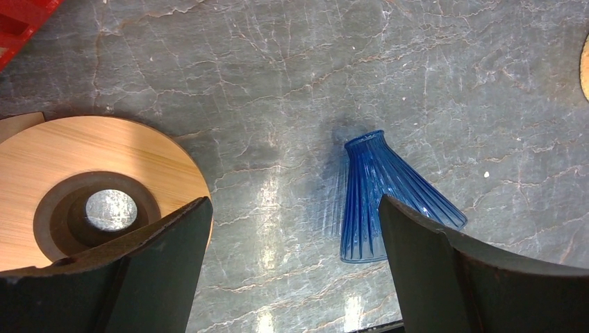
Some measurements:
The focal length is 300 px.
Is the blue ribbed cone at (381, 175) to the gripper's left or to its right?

right

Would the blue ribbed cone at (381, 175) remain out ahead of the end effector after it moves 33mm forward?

yes

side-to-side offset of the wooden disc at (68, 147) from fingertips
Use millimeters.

left by 118mm

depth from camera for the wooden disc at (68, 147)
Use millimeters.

roughly 154mm

